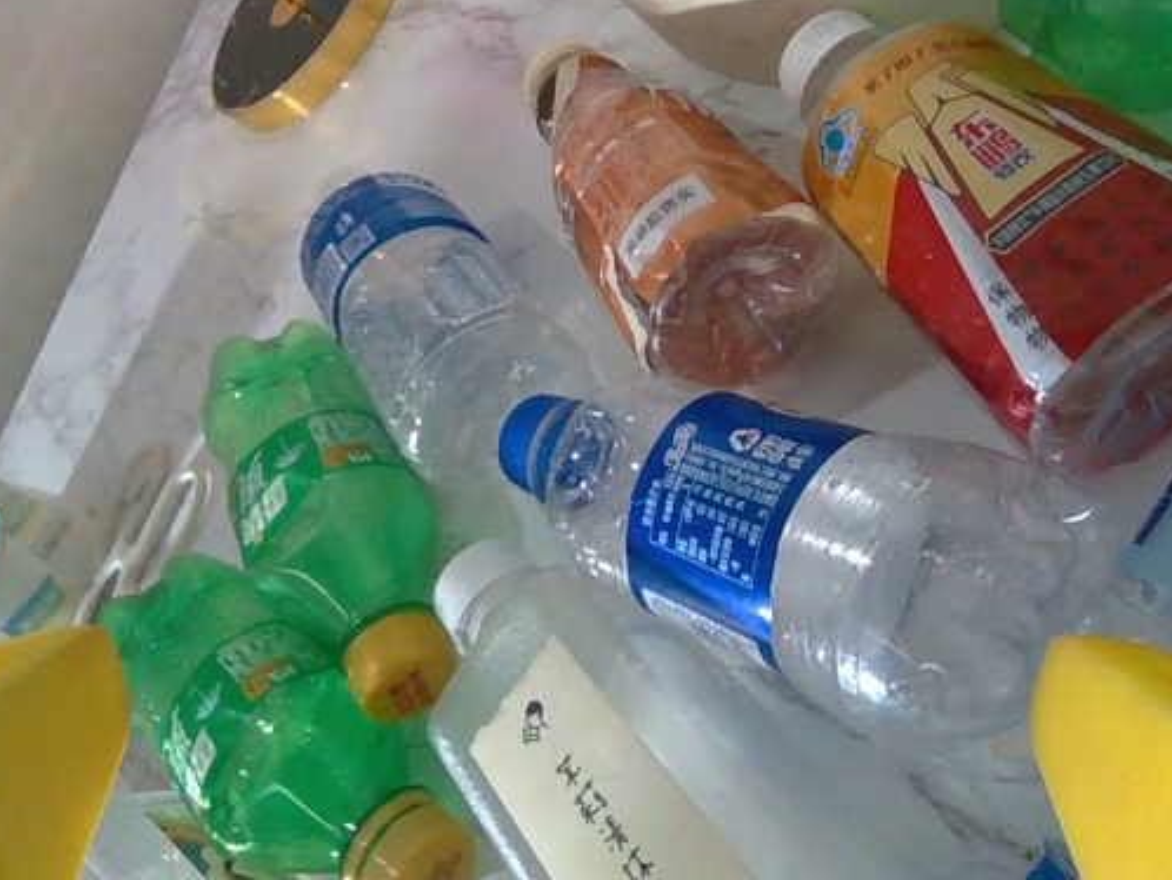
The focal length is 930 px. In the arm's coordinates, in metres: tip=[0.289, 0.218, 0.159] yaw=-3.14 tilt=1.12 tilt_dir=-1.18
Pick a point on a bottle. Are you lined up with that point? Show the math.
Bottle: pixel (1083, 269)
Where the gripper would land if lowered straight down: (1009, 788)
Gap right in the image: about 0.047 m
Gap up in the image: about 0.076 m
Image right, in the arm's axes = (cos(yaw), sin(yaw)) = (cos(-3.14), sin(-3.14)) = (-1.000, -0.002)
Image up, in the arm's axes = (-sin(yaw), cos(yaw)) = (0.002, -1.000)
Move = gap right * image right + gap up * image up = 0.047 * (-1.000, -0.002) + 0.076 * (0.002, -1.000) = (-0.047, -0.076) m
Goal = tip + move = (0.289, 0.218) + (-0.047, -0.076) = (0.242, 0.142) m
Distance to move = sqrt((-0.047)^2 + (-0.076)^2) = 0.089 m
Lined up (within 0.02 m)? 0.089 >= 0.02, so no
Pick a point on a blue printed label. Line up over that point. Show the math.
Blue printed label: pixel (733, 462)
Where the gripper would land if lowered straight down: (1009, 788)
Gap right in the image: about -0.026 m
Gap up in the image: about 0.059 m
Image right, in the arm's axes = (cos(yaw), sin(yaw)) = (cos(-3.14), sin(-3.14)) = (-1.000, -0.002)
Image up, in the arm's axes = (-sin(yaw), cos(yaw)) = (0.002, -1.000)
Move = gap right * image right + gap up * image up = -0.026 * (-1.000, -0.002) + 0.059 * (0.002, -1.000) = (0.026, -0.059) m
Goal = tip + move = (0.289, 0.218) + (0.026, -0.059) = (0.315, 0.159) m
Distance to move = sqrt(0.026^2 + (-0.059)^2) = 0.064 m
Lined up to begin with (within 0.02 m)? 0.064 >= 0.02, so no
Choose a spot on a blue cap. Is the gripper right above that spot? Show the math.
Blue cap: pixel (377, 208)
Where the gripper would land if lowered straight down: (1009, 788)
Gap right in the image: about -0.149 m
Gap up in the image: about 0.182 m
Image right, in the arm's axes = (cos(yaw), sin(yaw)) = (cos(-3.14), sin(-3.14)) = (-1.000, -0.002)
Image up, in the arm's axes = (-sin(yaw), cos(yaw)) = (0.002, -1.000)
Move = gap right * image right + gap up * image up = -0.149 * (-1.000, -0.002) + 0.182 * (0.002, -1.000) = (0.149, -0.182) m
Goal = tip + move = (0.289, 0.218) + (0.149, -0.182) = (0.438, 0.036) m
Distance to move = sqrt(0.149^2 + (-0.182)^2) = 0.235 m
Lined up (within 0.02 m)? 0.235 >= 0.02, so no
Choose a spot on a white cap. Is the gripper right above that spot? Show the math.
White cap: pixel (834, 27)
Where the gripper would land if lowered straight down: (1009, 788)
Gap right in the image: about 0.010 m (measured parallel to the ground, though from here the point appears left of the landing spot)
Gap up in the image: about 0.176 m
Image right, in the arm's axes = (cos(yaw), sin(yaw)) = (cos(-3.14), sin(-3.14)) = (-1.000, -0.002)
Image up, in the arm's axes = (-sin(yaw), cos(yaw)) = (0.002, -1.000)
Move = gap right * image right + gap up * image up = 0.010 * (-1.000, -0.002) + 0.176 * (0.002, -1.000) = (-0.010, -0.176) m
Goal = tip + move = (0.289, 0.218) + (-0.010, -0.176) = (0.279, 0.042) m
Distance to move = sqrt((-0.010)^2 + (-0.176)^2) = 0.176 m
Lined up (within 0.02 m)? 0.176 >= 0.02, so no
